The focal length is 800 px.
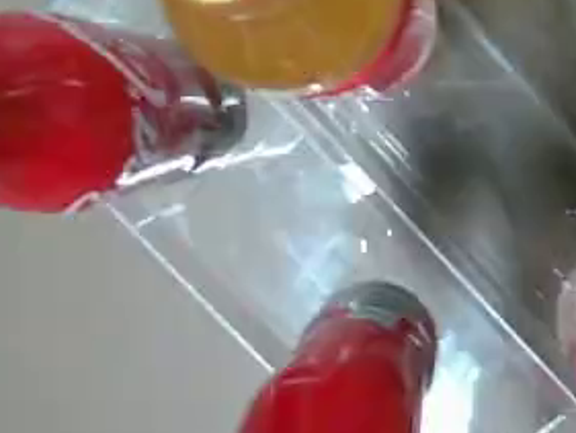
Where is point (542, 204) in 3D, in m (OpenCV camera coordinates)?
(0.143, -0.007, 0.438)

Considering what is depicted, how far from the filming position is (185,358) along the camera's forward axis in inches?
19.78

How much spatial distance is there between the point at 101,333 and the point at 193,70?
285 millimetres

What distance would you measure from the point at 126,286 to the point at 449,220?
0.203 m

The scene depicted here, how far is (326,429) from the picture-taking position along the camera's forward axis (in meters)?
0.194

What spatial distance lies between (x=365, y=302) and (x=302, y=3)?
0.413 feet

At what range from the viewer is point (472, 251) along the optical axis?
0.451 m

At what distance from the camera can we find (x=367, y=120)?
0.455m

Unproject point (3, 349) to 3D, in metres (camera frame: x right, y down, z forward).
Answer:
(-0.182, 0.087, 0.530)

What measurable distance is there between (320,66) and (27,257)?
354mm

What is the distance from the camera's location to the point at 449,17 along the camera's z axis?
1.436 ft

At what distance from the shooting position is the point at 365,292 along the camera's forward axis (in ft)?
0.981

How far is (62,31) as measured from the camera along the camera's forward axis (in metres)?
0.207

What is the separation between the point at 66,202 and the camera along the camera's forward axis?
21.2 centimetres

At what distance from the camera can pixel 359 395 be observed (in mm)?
211

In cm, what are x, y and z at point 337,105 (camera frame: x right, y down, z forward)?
(2.7, -5.8, 43.4)
